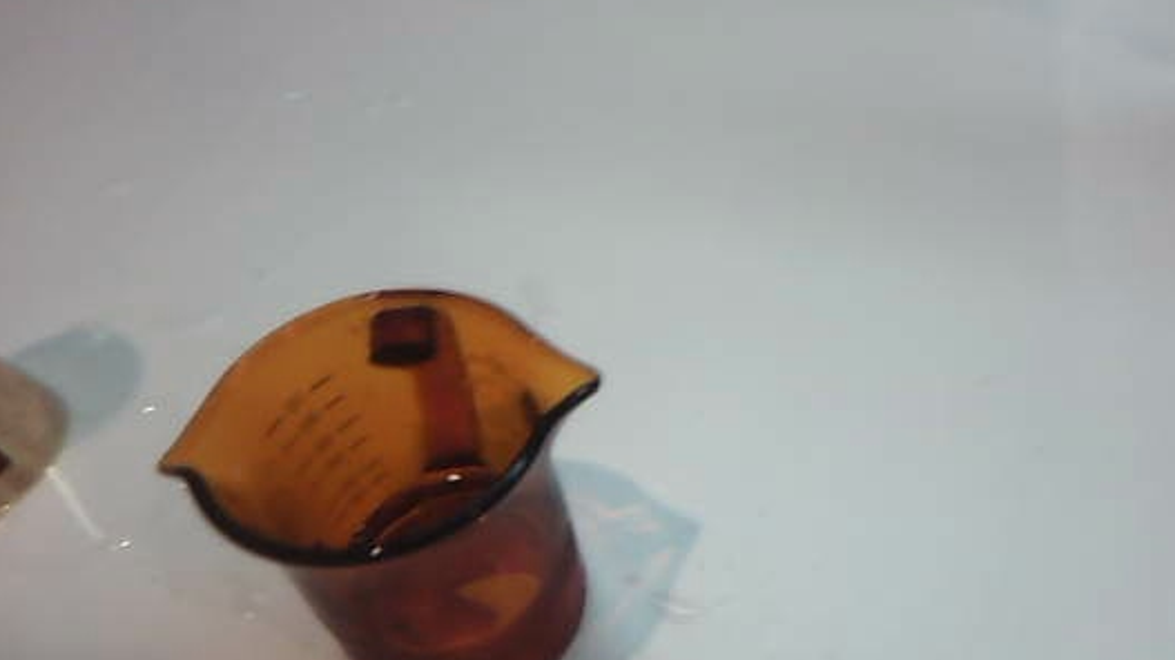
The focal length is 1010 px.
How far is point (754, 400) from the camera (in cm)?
24.1
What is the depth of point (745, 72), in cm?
33.1
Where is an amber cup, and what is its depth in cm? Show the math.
Position in the image: (368, 447)
Endpoints: (283, 326), (578, 621)
Span in pixels = sqrt((578 - 283)^2 + (621 - 326)^2) = 417 px
True span ≈ 7.7 cm
Depth = focal length * true span / span in pixels = 1010 * 7.7 / 417 = 18.6 cm
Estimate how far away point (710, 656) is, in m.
0.200
